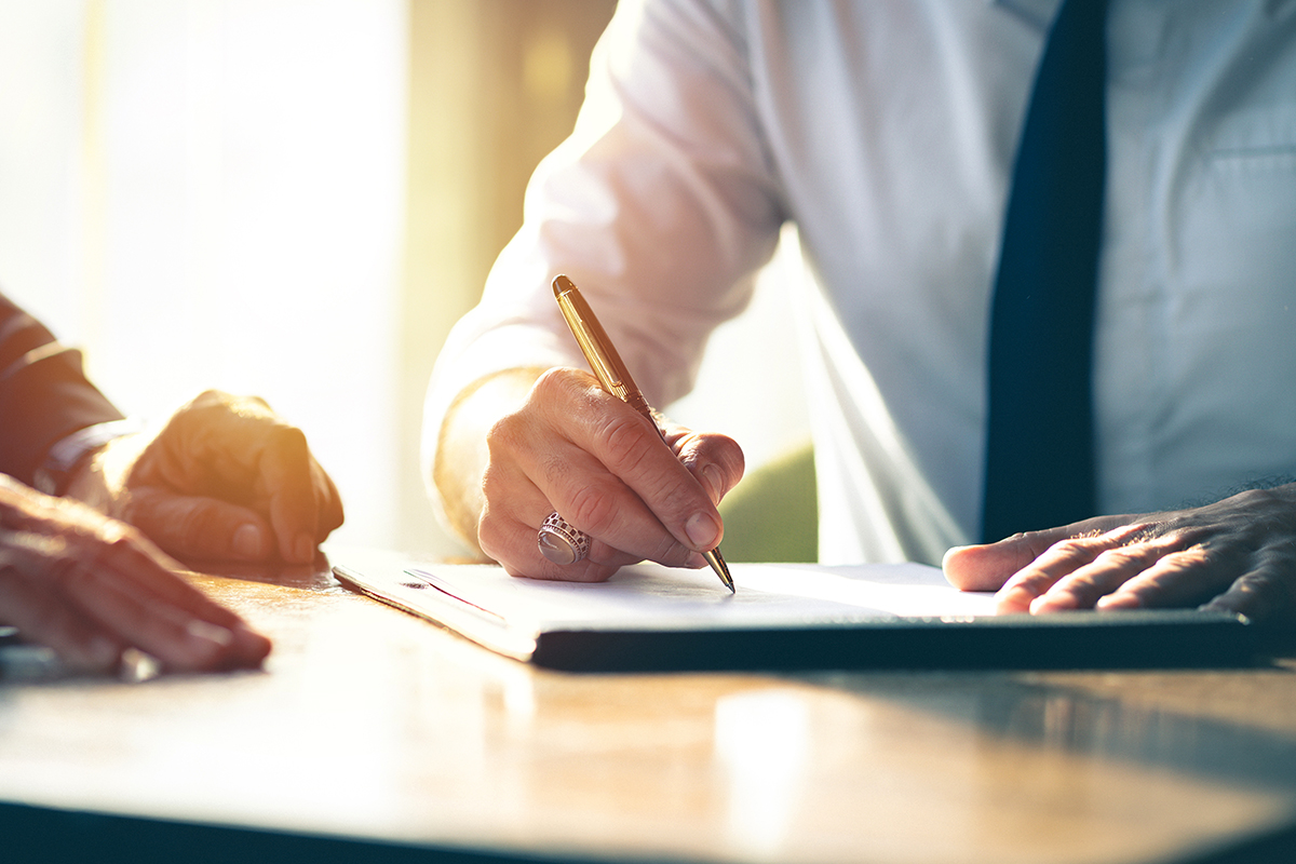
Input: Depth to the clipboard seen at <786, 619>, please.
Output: Roughly 0.526 m.
